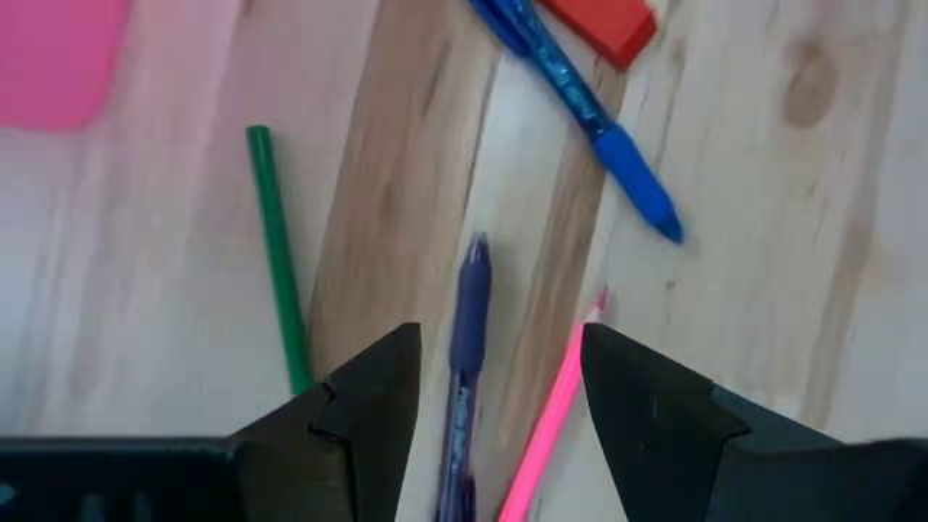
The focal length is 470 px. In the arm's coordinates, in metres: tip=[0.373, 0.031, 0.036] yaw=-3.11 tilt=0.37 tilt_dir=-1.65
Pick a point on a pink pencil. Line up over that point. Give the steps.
Pink pencil: pixel (558, 413)
Spot straight below the gripper: (492, 325)
Gap right in the image ≈ 0.023 m
Gap up in the image ≈ -0.031 m
Image right, in the arm's axes = (cos(yaw), sin(yaw)) = (cos(-3.11), sin(-3.11)) = (-1.000, -0.032)
Image up, in the arm's axes = (-sin(yaw), cos(yaw)) = (0.032, -1.000)
Move = gap right × image right + gap up × image up = 0.023 × (-1.000, -0.032) + (-0.031) × (0.032, -1.000) = (-0.024, 0.030) m
Goal = tip + move = (0.373, 0.031) + (-0.024, 0.030) = (0.349, 0.061) m
Distance to move = √((-0.024)² + 0.030²) = 0.038 m
Lined up before moving (within 0.02 m)? 0.038 ≥ 0.02, so no
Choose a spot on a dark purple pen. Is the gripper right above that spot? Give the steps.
Dark purple pen: pixel (464, 369)
Spot straight below the gripper: (492, 325)
Gap right in the image ≈ -0.009 m
Gap up in the image ≈ -0.015 m
Image right, in the arm's axes = (cos(yaw), sin(yaw)) = (cos(-3.11), sin(-3.11)) = (-1.000, -0.032)
Image up, in the arm's axes = (-sin(yaw), cos(yaw)) = (0.032, -1.000)
Move = gap right × image right + gap up × image up = -0.009 × (-1.000, -0.032) + (-0.015) × (0.032, -1.000) = (0.009, 0.015) m
Goal = tip + move = (0.373, 0.031) + (0.009, 0.015) = (0.382, 0.046) m
Distance to move = √(0.009² + 0.015²) = 0.017 m
Lined up (within 0.02 m)? 0.017 < 0.02, so yes
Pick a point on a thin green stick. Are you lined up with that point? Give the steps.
Thin green stick: pixel (276, 254)
Spot straight below the gripper: (492, 325)
Gap right in the image ≈ -0.070 m
Gap up in the image ≈ 0.023 m
Image right, in the arm's axes = (cos(yaw), sin(yaw)) = (cos(-3.11), sin(-3.11)) = (-1.000, -0.032)
Image up, in the arm's axes = (-sin(yaw), cos(yaw)) = (0.032, -1.000)
Move = gap right × image right + gap up × image up = -0.070 × (-1.000, -0.032) + 0.023 × (0.032, -1.000) = (0.071, -0.021) m
Goal = tip + move = (0.373, 0.031) + (0.071, -0.021) = (0.444, 0.010) m
Distance to move = √(0.071² + (-0.021)²) = 0.074 m
Lined up (within 0.02 m)? 0.074 ≥ 0.02, so no
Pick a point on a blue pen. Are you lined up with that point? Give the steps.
Blue pen: pixel (582, 108)
Spot straight below the gripper: (492, 325)
Gap right in the image ≈ 0.030 m
Gap up in the image ≈ 0.071 m
Image right, in the arm's axes = (cos(yaw), sin(yaw)) = (cos(-3.11), sin(-3.11)) = (-1.000, -0.032)
Image up, in the arm's axes = (-sin(yaw), cos(yaw)) = (0.032, -1.000)
Move = gap right × image right + gap up × image up = 0.030 × (-1.000, -0.032) + 0.071 × (0.032, -1.000) = (-0.028, -0.072) m
Goal = tip + move = (0.373, 0.031) + (-0.028, -0.072) = (0.345, -0.041) m
Distance to move = √((-0.028)² + (-0.072)²) = 0.077 m
Lined up (within 0.02 m)? 0.077 ≥ 0.02, so no
